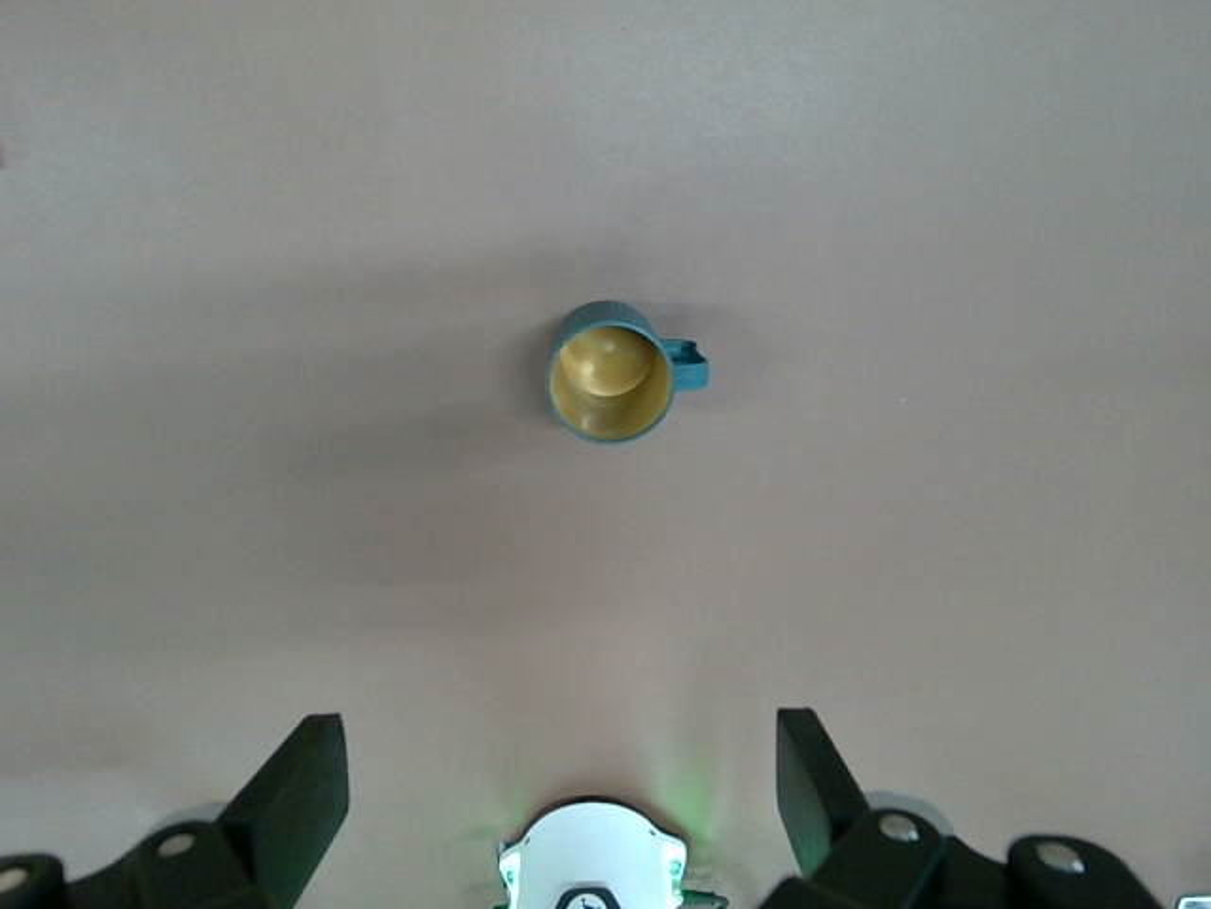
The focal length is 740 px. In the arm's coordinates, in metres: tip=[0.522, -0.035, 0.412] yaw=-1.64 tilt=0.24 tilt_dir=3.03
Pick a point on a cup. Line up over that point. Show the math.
Cup: pixel (615, 374)
Where the gripper would land: (594, 344)
Gap right in the image ~ 0.016 m
Gap up in the image ~ -0.023 m
Image right, in the arm's axes = (cos(yaw), sin(yaw)) = (cos(-1.64), sin(-1.64)) = (-0.069, -0.998)
Image up, in the arm's axes = (-sin(yaw), cos(yaw)) = (0.998, -0.069)
Move = gap right * image right + gap up * image up = 0.016 * (-0.069, -0.998) + (-0.023) * (0.998, -0.069) = (-0.024, -0.014) m
Goal = tip + move = (0.522, -0.035) + (-0.024, -0.014) = (0.498, -0.049) m
Distance to move = sqrt((-0.024)**2 + (-0.014)**2) = 0.028 m
Lined up before moving (within 0.02 m)? 0.028 >= 0.02, so no
